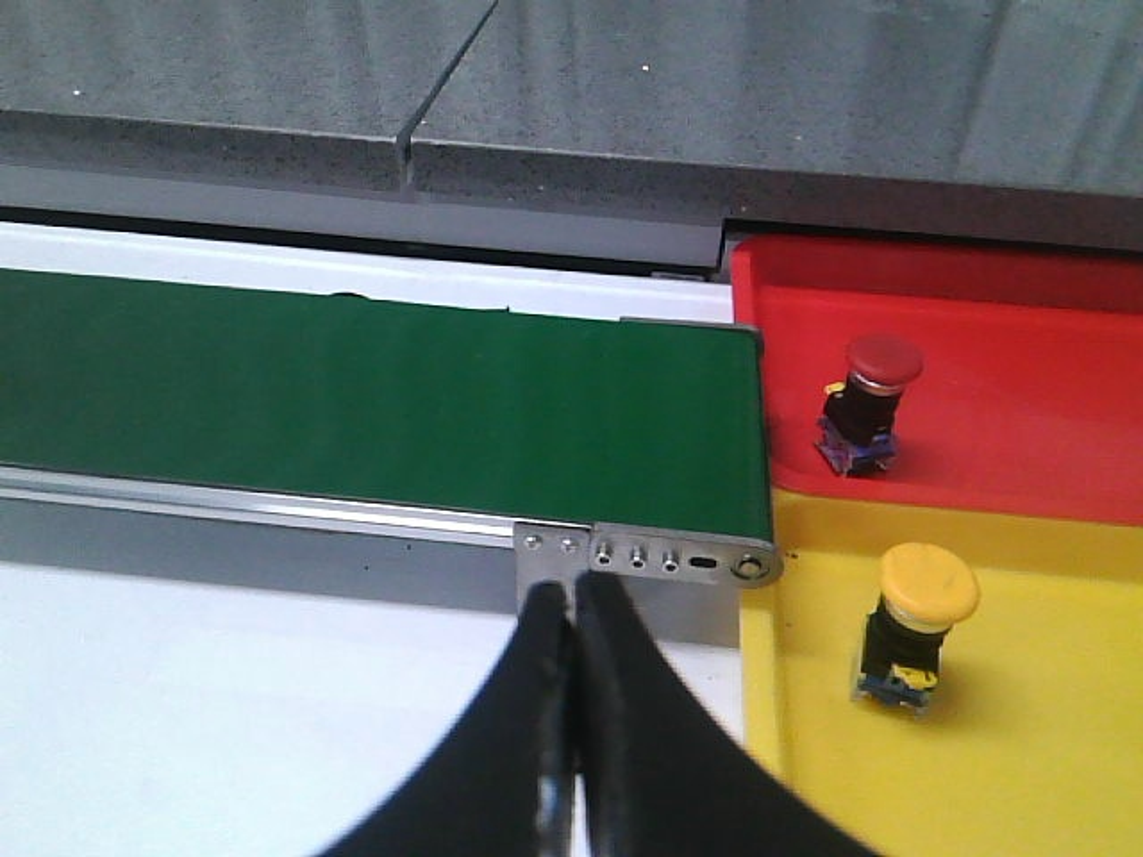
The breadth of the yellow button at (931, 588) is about 35 mm.
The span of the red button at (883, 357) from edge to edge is 36 mm.
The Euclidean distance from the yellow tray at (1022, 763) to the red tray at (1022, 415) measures 232 mm.
